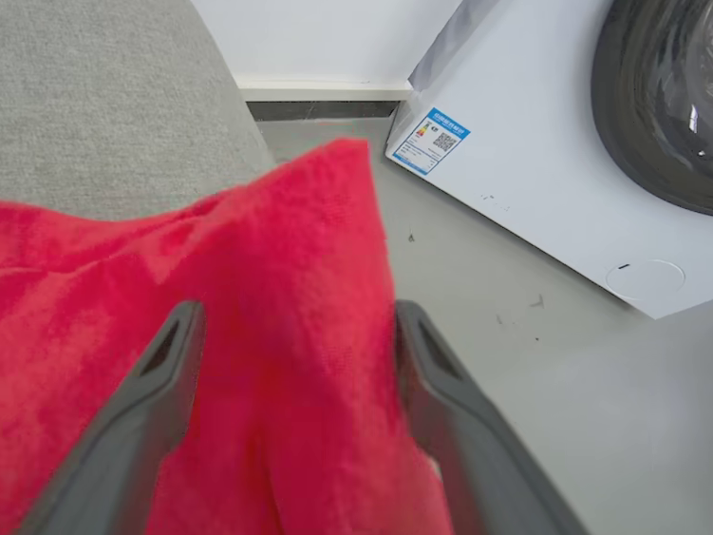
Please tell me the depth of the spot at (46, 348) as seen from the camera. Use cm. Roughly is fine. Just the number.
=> 11
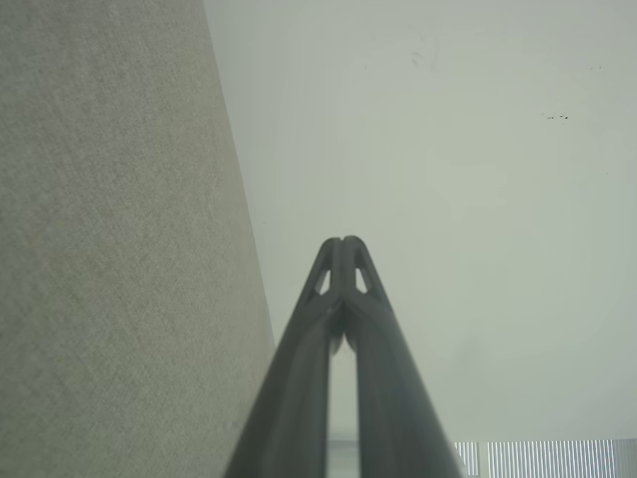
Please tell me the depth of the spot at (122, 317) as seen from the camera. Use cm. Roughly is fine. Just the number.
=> 22
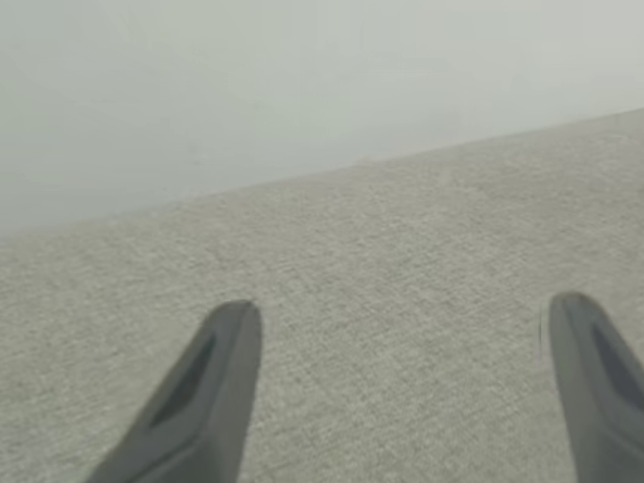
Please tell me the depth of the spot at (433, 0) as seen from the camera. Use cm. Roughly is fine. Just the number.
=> 52
